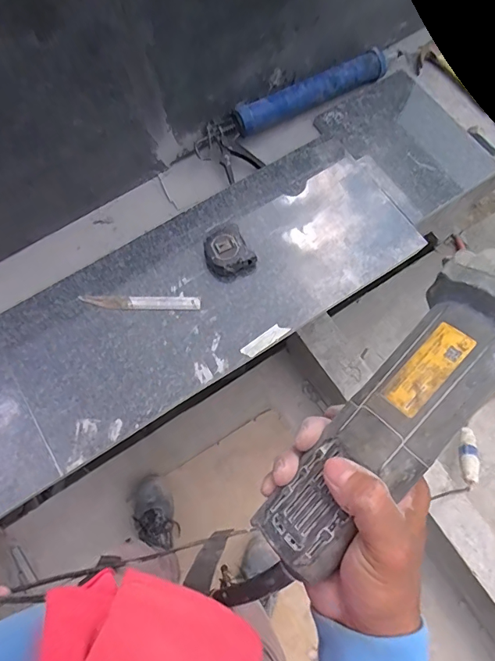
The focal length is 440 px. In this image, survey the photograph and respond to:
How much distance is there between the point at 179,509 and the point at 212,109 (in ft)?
3.613

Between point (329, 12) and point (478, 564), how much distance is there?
1.289m

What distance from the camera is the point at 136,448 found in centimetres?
135.0

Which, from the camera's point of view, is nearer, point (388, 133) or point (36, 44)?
point (36, 44)

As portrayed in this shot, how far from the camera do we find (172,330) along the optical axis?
80.8 cm

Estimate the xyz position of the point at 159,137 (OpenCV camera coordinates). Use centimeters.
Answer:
(-17.7, -38.9, 87.9)

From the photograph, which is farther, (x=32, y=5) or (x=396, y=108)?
(x=396, y=108)

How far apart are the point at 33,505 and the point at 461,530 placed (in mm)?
1192

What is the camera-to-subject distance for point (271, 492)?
0.269 metres

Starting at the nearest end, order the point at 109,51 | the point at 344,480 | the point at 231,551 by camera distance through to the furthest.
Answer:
the point at 344,480
the point at 109,51
the point at 231,551

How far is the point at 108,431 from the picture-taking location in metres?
0.749

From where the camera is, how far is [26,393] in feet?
2.527

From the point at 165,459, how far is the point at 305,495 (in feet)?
3.834

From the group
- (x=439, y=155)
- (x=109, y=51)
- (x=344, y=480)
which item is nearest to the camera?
(x=344, y=480)

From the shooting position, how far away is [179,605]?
0.777ft

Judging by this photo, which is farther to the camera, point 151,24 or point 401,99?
point 401,99

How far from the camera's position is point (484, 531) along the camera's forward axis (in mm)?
1088

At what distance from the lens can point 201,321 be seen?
0.810 meters

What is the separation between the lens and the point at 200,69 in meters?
0.823

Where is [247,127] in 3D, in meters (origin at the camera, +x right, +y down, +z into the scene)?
(-0.001, -0.438, 0.941)

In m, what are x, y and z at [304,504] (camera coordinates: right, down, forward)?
(0.033, 0.100, 0.250)

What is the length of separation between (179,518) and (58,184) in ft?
3.274

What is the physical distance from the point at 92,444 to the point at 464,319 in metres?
0.661
